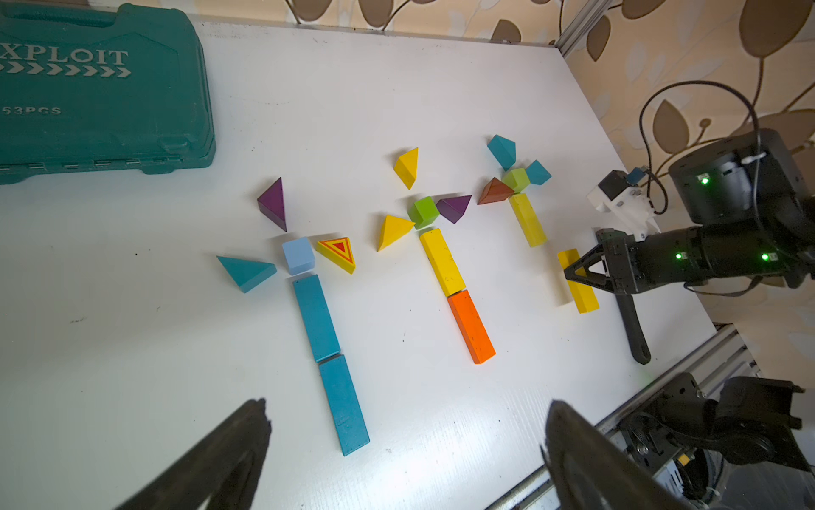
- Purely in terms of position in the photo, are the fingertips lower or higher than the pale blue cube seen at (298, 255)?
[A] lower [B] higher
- A
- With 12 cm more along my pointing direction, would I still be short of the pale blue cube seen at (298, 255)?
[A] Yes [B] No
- A
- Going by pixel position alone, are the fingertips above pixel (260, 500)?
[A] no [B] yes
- B
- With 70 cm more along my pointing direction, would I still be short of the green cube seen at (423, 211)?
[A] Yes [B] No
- B
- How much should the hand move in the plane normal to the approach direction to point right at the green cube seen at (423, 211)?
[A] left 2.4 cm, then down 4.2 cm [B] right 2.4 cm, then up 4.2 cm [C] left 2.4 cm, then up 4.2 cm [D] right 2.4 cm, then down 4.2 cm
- D
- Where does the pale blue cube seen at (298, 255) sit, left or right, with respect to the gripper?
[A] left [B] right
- A
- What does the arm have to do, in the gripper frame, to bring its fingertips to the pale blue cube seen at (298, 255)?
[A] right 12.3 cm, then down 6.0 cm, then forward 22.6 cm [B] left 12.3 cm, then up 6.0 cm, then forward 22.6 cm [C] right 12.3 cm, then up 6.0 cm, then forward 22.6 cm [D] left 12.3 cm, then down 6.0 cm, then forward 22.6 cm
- D
